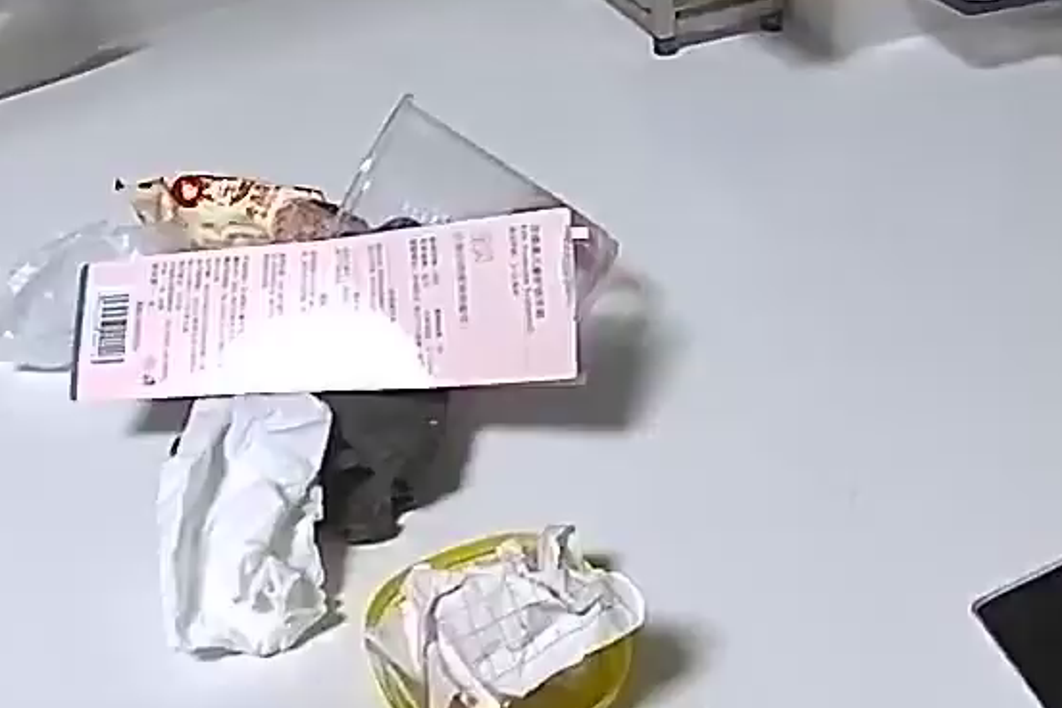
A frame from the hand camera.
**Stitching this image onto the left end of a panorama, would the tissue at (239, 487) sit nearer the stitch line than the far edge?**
No.

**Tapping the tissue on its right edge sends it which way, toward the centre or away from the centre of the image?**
Away from the centre.

